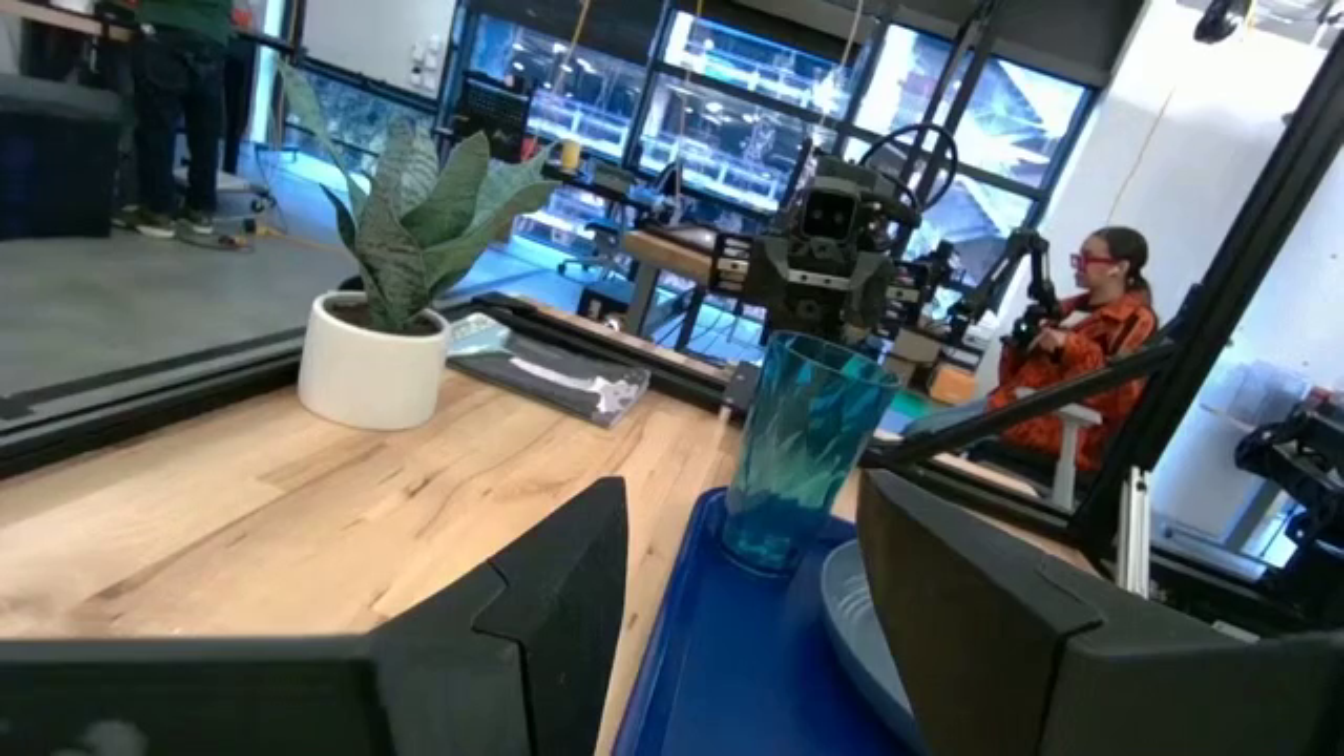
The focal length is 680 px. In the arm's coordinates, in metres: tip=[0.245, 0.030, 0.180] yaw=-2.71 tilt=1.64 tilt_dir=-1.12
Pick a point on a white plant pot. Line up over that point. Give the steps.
White plant pot: at (370, 374)
Where the gripper would land: below the picture
Gap right in the picture ≈ -0.191 m
Gap up in the picture ≈ 0.364 m
Picture right, in the arm's axes = (cos(yaw), sin(yaw)) = (cos(-2.71), sin(-2.71)) = (-0.908, -0.418)
Picture up, in the arm's axes = (-sin(yaw), cos(yaw)) = (0.418, -0.908)
Move = gap right × picture right + gap up × picture up = -0.191 × (-0.908, -0.418) + 0.364 × (0.418, -0.908) = (0.326, -0.251) m
Target = tip + move = (0.245, 0.030) + (0.326, -0.251) = (0.571, -0.221) m
Length of the move = √(0.326² + (-0.251)²) = 0.411 m
Lined up to begin with (within 0.02 m)? 0.411 ≥ 0.02, so no
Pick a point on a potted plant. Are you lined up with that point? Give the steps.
Potted plant: at (431, 213)
Where the gripper would land: below the picture
Gap right in the picture ≈ -0.181 m
Gap up in the picture ≈ 0.381 m
Picture right, in the arm's axes = (cos(yaw), sin(yaw)) = (cos(-2.71), sin(-2.71)) = (-0.908, -0.418)
Picture up, in the arm's axes = (-sin(yaw), cos(yaw)) = (0.418, -0.908)
Move = gap right × picture right + gap up × picture up = -0.181 × (-0.908, -0.418) + 0.381 × (0.418, -0.908) = (0.324, -0.270) m
Target = tip + move = (0.245, 0.030) + (0.324, -0.270) = (0.569, -0.240) m
Length of the move = √(0.324² + (-0.270)²) = 0.422 m
Lined up (within 0.02 m)? 0.422 ≥ 0.02, so no
